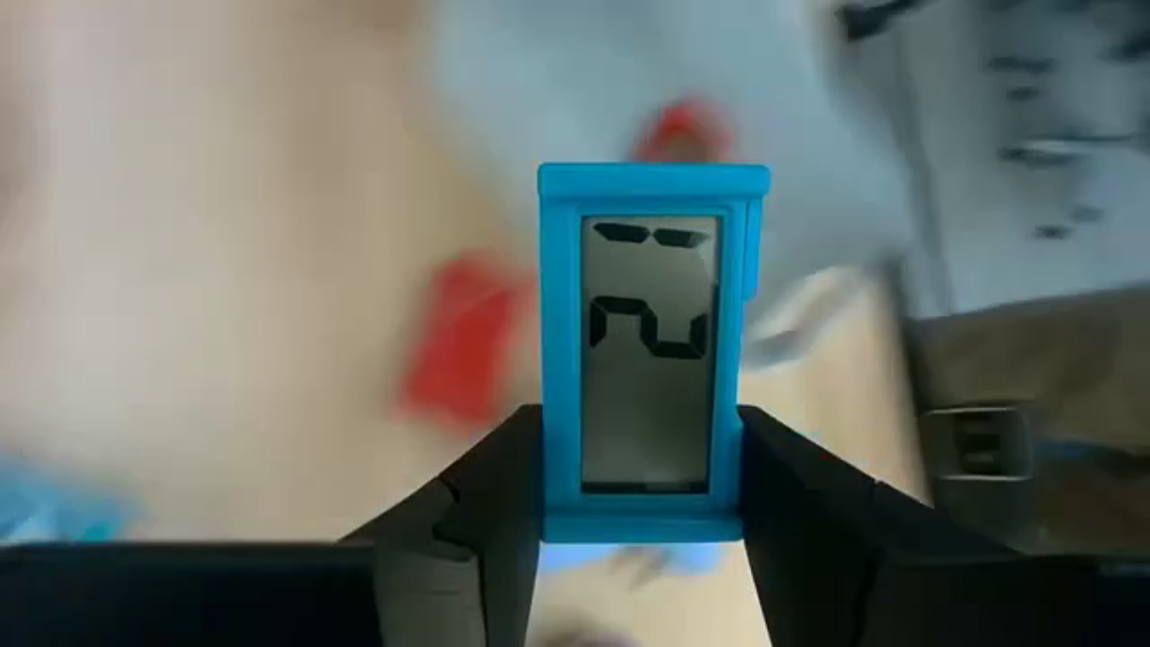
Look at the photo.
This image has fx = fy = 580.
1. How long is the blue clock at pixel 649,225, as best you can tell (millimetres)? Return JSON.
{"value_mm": 63}
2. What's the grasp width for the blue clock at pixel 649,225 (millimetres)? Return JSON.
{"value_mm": 32}
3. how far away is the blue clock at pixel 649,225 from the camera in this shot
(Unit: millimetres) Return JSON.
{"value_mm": 94}
